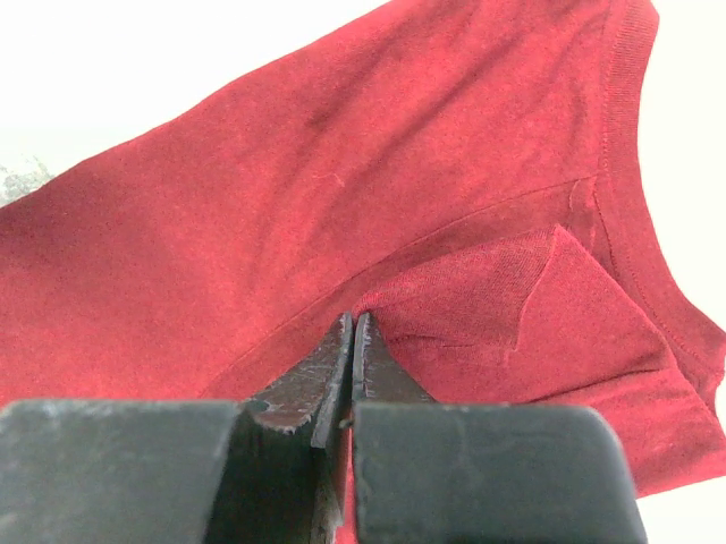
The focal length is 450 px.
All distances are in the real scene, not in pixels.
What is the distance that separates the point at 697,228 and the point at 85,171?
27.7 cm

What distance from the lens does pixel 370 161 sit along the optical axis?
0.193 m

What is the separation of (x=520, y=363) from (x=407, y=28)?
0.501 feet

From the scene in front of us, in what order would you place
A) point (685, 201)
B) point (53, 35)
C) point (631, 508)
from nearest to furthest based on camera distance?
point (631, 508) → point (53, 35) → point (685, 201)

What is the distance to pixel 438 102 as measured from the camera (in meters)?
0.187

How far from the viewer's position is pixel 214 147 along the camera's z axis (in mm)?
189

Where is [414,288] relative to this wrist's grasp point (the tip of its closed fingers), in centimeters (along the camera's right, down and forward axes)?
(2.3, -1.1, 3.8)

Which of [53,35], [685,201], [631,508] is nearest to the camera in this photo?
[631,508]

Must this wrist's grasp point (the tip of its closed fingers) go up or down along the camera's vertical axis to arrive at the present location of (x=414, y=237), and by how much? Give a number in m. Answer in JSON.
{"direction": "up", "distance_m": 0.033}

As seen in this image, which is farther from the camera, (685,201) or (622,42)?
(685,201)

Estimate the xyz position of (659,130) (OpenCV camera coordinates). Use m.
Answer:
(0.127, -0.061, 0.195)

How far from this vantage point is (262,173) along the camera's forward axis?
0.193m

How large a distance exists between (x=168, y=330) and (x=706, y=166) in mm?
260

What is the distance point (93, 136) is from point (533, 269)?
19.4 cm

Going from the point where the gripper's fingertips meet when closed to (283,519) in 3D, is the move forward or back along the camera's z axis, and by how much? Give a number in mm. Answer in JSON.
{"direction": "back", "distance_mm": 96}

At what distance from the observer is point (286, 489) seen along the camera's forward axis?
0.176 feet

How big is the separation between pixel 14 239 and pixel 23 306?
32 millimetres

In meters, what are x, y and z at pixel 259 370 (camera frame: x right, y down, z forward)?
(-0.055, 0.049, 0.218)

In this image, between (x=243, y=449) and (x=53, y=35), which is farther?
(x=53, y=35)

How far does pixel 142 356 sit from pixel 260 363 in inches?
2.23

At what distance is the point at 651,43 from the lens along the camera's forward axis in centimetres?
18.4

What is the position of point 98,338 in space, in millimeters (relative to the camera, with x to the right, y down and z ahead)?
(-130, 33, 210)

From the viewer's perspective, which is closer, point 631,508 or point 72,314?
point 631,508

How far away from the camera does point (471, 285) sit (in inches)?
7.38

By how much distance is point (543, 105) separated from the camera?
0.190 metres

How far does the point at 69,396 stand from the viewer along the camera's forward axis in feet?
0.715

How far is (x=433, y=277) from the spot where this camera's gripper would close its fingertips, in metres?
0.050
